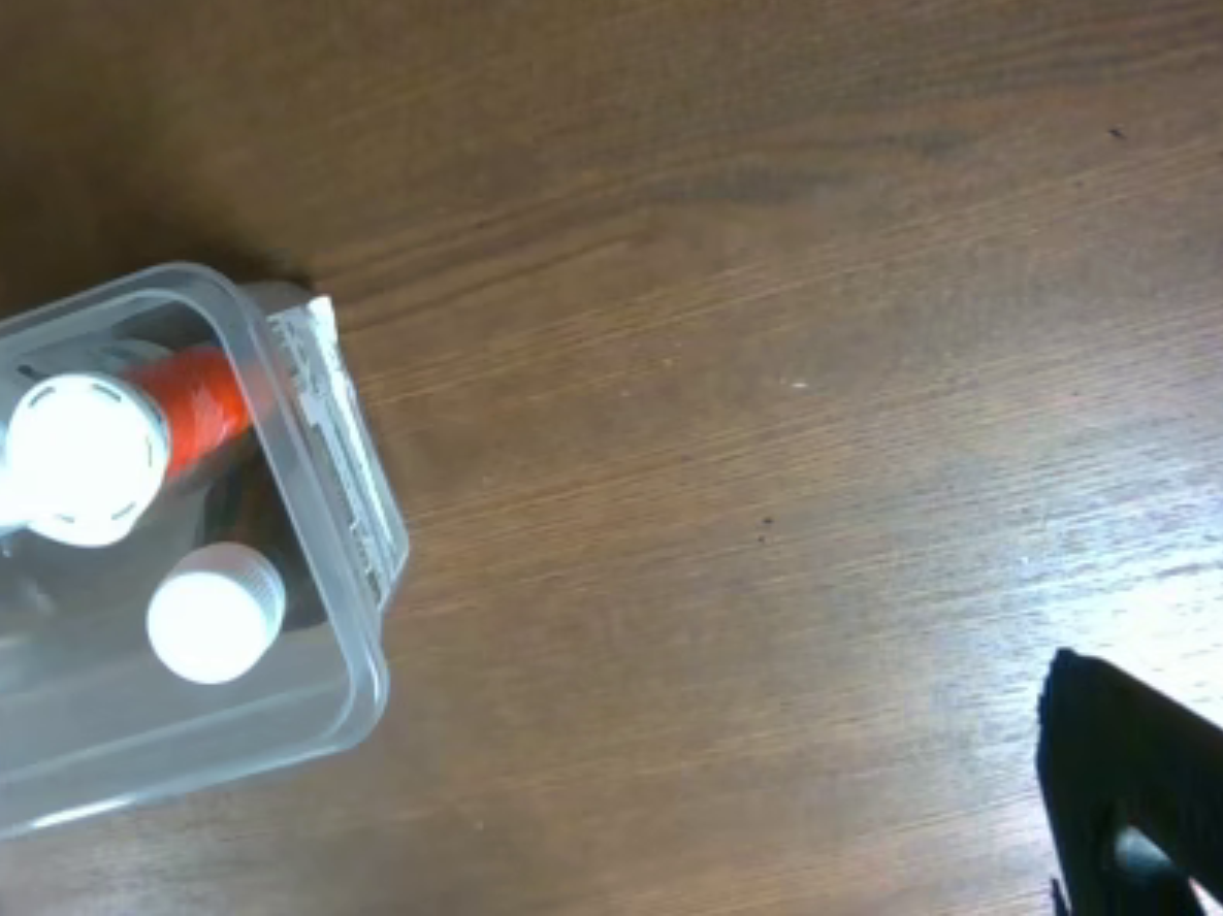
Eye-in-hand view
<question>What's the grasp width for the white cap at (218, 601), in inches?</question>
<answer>1.4 inches</answer>
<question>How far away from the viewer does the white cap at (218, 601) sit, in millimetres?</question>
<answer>241 millimetres</answer>
